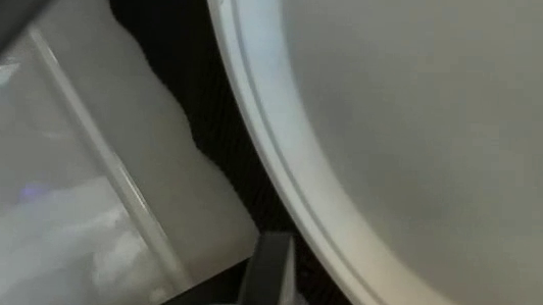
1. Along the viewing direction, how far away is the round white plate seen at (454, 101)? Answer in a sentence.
The camera is separated from the round white plate seen at (454, 101) by 8.7 in.
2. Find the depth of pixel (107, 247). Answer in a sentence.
From the lens, pixel (107, 247) is about 17.6 in away.
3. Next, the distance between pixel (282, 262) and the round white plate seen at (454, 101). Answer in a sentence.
A straight line from pixel (282, 262) to the round white plate seen at (454, 101) would be 4.0 in long.
